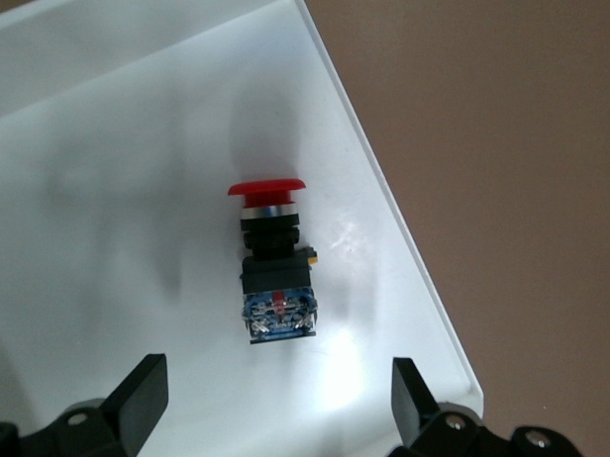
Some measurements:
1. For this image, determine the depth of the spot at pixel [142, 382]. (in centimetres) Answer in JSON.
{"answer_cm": 12.8}
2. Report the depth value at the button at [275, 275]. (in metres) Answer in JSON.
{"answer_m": 0.196}
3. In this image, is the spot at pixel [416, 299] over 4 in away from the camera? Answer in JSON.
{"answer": true}
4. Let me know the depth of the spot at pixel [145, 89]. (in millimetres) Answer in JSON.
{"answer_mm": 215}
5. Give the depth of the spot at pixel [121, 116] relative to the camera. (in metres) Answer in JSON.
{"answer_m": 0.214}
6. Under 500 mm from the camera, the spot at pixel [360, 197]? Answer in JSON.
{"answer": true}
